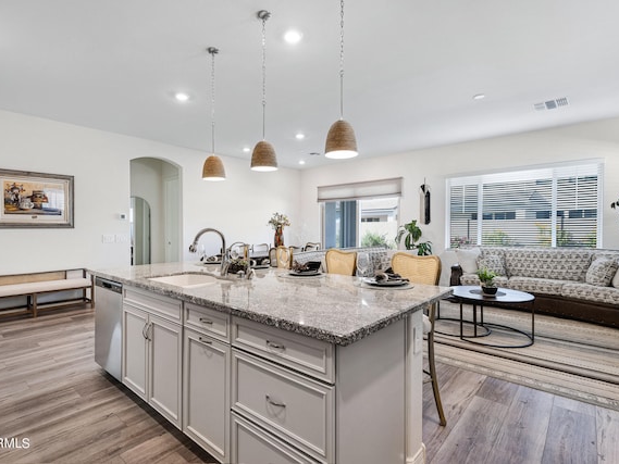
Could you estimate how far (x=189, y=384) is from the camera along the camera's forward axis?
179 cm

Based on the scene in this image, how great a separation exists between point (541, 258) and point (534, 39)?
11.5 ft

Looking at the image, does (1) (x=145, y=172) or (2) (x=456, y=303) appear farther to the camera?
(1) (x=145, y=172)

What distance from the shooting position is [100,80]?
3426 millimetres

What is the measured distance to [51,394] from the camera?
2390 mm

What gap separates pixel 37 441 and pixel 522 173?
268 inches

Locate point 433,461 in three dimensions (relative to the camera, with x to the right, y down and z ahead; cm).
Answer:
(66, 123, 176)

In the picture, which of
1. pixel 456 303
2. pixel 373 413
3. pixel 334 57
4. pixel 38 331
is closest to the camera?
pixel 373 413

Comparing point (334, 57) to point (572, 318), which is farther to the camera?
point (572, 318)

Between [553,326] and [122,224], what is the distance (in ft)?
21.1

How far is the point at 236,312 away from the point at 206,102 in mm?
3385

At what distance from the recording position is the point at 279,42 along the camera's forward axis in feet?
9.04

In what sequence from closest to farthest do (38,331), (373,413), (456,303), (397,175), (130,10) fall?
1. (373,413)
2. (130,10)
3. (38,331)
4. (456,303)
5. (397,175)

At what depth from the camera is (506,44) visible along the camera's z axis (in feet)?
9.23

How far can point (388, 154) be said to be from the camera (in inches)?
277

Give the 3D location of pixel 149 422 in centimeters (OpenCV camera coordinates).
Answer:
(-104, 124, 209)

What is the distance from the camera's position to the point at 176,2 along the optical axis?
2.26m

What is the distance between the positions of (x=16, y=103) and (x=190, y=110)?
2149 millimetres

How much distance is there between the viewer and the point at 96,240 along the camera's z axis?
16.8ft

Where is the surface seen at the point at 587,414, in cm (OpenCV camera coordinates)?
(184, 121, 221)

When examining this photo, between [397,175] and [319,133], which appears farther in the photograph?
[397,175]

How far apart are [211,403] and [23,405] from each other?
65.5 inches

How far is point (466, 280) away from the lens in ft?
17.2
